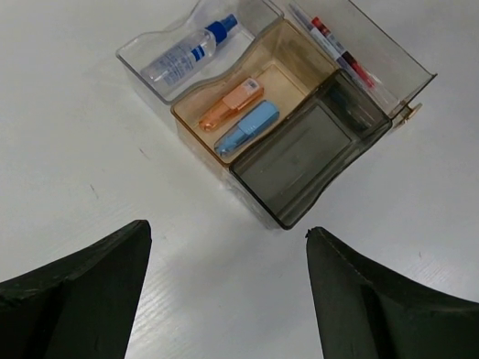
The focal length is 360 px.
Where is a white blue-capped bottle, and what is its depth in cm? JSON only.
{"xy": [184, 59], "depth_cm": 38.5}
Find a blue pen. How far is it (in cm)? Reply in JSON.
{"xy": [264, 115], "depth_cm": 39.7}
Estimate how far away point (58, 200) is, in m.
0.367
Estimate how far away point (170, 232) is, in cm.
37.3
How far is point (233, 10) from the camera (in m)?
0.424
